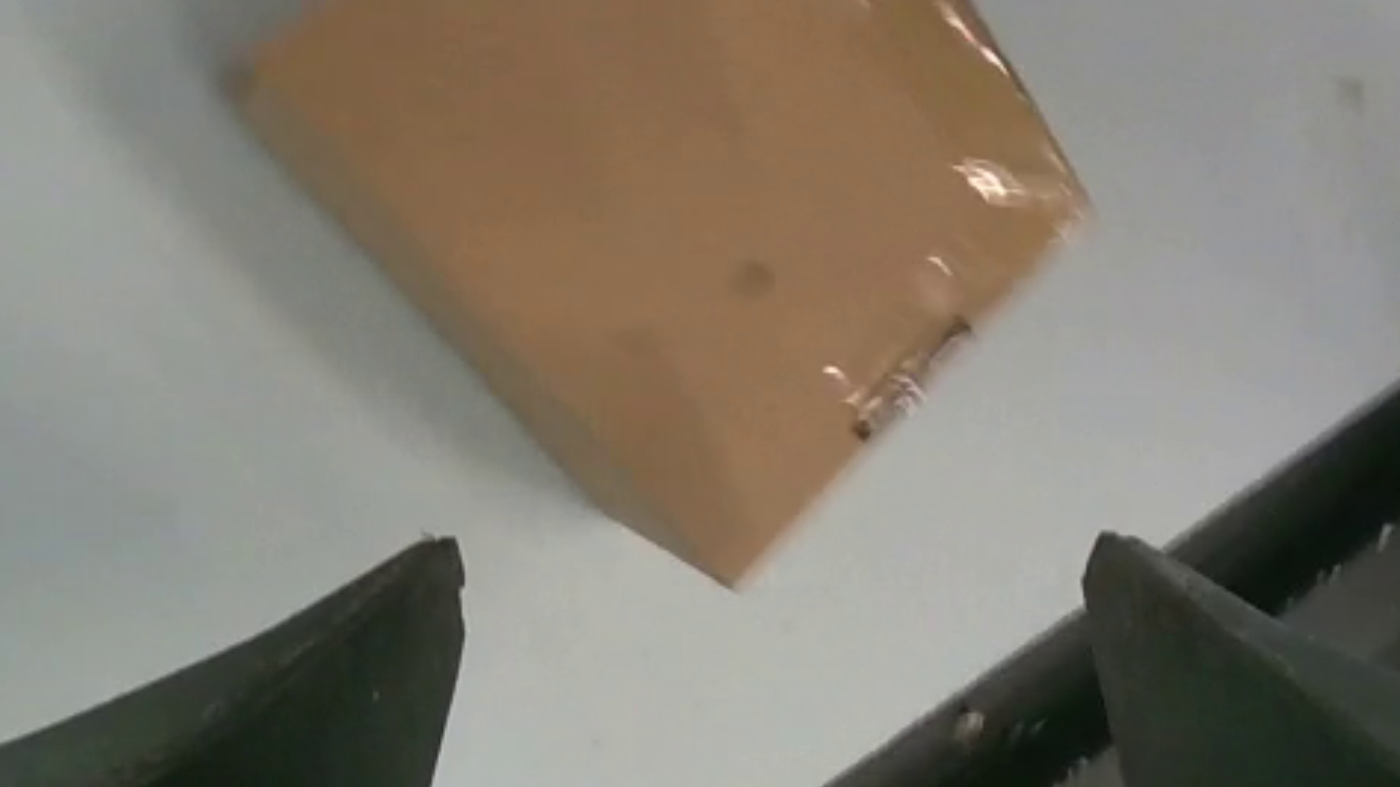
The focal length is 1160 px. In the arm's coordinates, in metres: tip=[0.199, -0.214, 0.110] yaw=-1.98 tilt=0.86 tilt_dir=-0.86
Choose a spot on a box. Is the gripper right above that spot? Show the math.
Box: pixel (667, 113)
Going straight down, the gripper lands at: (646, 481)
Offset right in the image ≈ 0.004 m
Offset up in the image ≈ 0.059 m
Image right, in the arm's axes = (cos(yaw), sin(yaw)) = (cos(-1.98), sin(-1.98)) = (-0.398, -0.917)
Image up, in the arm's axes = (-sin(yaw), cos(yaw)) = (0.917, -0.398)
Move = offset right * image right + offset up * image up = 0.004 * (-0.398, -0.917) + 0.059 * (0.917, -0.398) = (0.053, -0.027) m
Target = tip + move = (0.199, -0.214) + (0.053, -0.027) = (0.252, -0.241) m
Distance to move = sqrt(0.053^2 + (-0.027)^2) = 0.059 m
Lined up (within 0.02 m)? 0.059 >= 0.02, so no
